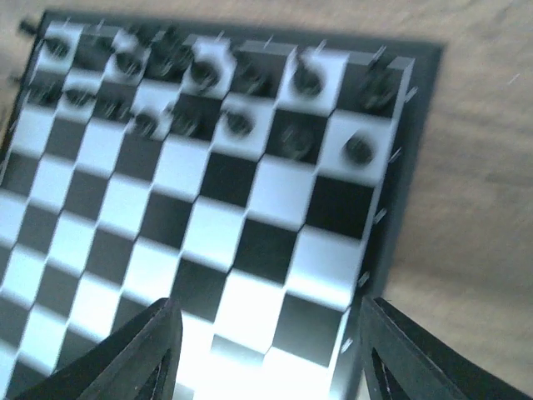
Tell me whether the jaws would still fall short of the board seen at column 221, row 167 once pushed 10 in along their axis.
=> no
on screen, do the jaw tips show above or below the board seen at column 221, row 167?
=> below
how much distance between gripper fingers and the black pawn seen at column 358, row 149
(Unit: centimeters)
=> 10.3 cm
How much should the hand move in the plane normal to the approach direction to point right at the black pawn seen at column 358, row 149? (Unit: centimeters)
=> 4.5 cm to the right, 2.5 cm up
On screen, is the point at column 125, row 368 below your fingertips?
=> yes
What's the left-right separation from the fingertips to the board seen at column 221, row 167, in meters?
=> 0.028 m to the left
